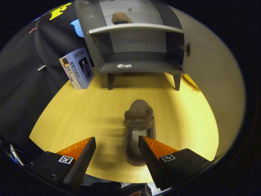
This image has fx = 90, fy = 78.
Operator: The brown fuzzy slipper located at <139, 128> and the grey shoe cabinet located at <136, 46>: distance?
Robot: ~53cm
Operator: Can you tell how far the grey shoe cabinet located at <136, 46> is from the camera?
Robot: ~48cm
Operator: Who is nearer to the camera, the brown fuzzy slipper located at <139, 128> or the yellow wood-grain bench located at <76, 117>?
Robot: The brown fuzzy slipper
